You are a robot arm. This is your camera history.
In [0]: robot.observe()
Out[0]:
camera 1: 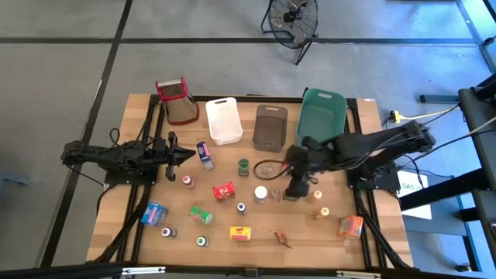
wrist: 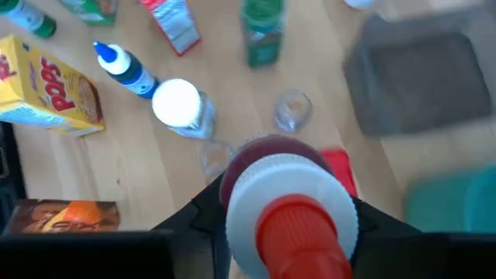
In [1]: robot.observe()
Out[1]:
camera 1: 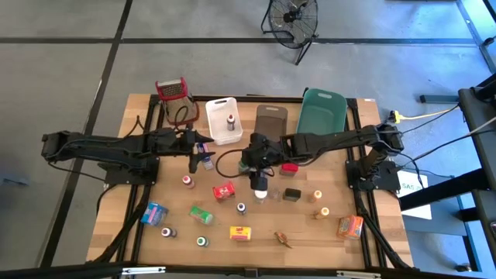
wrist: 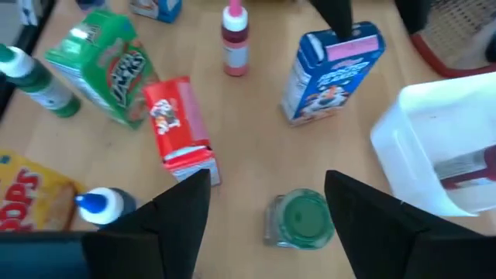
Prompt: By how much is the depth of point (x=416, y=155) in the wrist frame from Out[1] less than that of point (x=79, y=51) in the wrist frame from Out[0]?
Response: 11.0 centimeters

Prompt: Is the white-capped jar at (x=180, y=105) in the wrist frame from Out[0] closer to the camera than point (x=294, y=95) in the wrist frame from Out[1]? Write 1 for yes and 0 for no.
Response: 1

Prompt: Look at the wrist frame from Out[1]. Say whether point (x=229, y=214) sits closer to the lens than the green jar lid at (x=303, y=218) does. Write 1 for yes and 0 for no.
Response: 0

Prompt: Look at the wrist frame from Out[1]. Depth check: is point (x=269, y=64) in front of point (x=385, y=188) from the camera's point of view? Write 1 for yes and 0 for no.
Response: 0

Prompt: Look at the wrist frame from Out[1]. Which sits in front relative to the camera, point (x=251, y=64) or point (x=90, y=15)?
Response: point (x=90, y=15)

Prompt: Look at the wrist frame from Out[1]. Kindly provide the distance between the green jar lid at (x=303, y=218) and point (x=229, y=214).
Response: 12.3 centimeters

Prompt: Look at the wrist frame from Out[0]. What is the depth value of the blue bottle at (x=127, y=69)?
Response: 26.8 centimeters

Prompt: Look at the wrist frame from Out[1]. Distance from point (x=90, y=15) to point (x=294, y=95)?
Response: 21.7 centimeters

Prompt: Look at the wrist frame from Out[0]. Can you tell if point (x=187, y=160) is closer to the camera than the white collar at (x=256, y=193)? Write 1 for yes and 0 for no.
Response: 0

